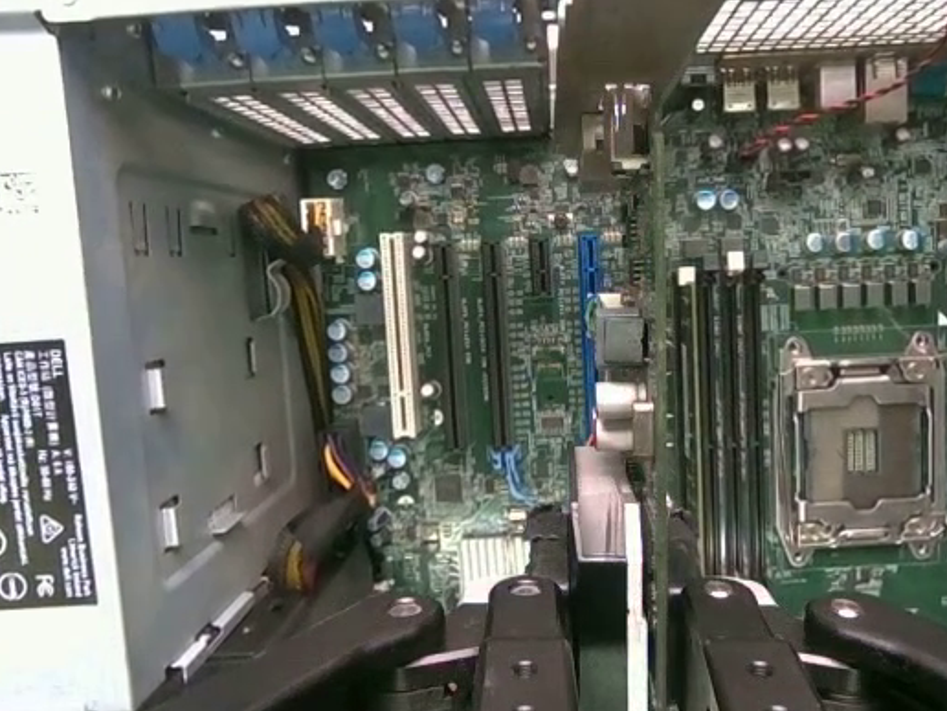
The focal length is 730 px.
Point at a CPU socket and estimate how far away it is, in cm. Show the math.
Pixel: (863, 480)
Edges: (858, 359), (863, 546)
Size in pixels = √((863 - 858)² + (546 - 359)²) = 187 px
Physical size ≈ 8.3 cm
Depth = focal length · physical size / size in pixels = 730 · 8.3 / 187 = 32.4 cm
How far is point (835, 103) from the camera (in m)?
0.28
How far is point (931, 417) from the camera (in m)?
0.31
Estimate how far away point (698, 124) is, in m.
0.30
